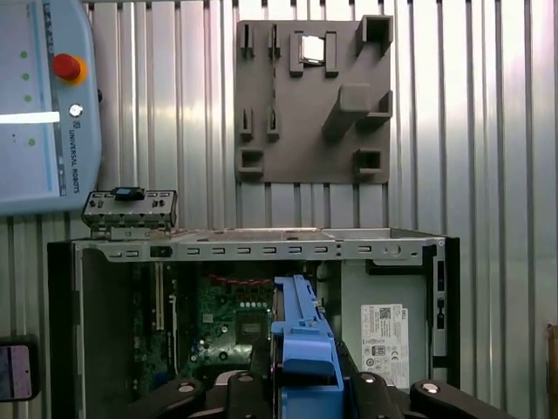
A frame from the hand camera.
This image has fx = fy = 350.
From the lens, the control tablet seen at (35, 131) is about 43.7 cm away.
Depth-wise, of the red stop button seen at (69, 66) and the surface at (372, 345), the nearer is the surface at (372, 345).
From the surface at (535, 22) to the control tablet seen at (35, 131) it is 68.0 cm.
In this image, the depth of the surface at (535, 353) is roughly 46.8 cm.
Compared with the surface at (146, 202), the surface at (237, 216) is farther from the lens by 12.5 cm.
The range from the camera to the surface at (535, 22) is 46.5 cm.
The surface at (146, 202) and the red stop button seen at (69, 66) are 21.4 cm apart.
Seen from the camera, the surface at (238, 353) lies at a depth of 45.4 cm.
